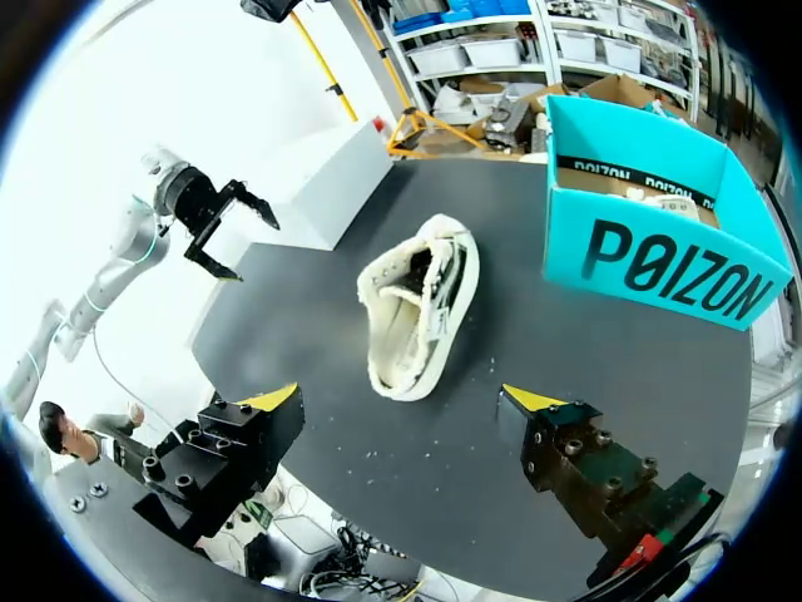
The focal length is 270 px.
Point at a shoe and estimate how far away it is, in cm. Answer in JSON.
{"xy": [432, 297], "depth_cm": 27.4}
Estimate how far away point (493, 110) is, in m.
1.421
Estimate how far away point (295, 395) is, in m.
0.098
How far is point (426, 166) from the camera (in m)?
0.557
